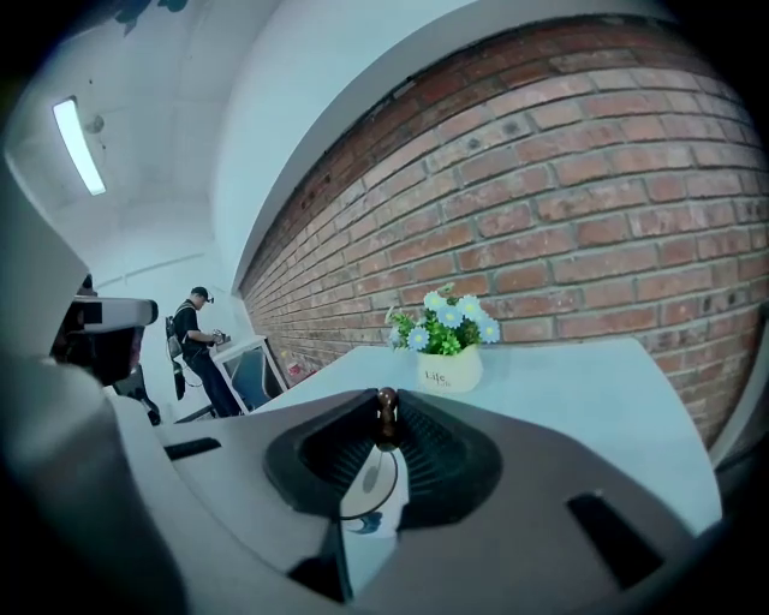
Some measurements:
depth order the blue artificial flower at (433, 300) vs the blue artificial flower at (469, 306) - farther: blue artificial flower at (433, 300)
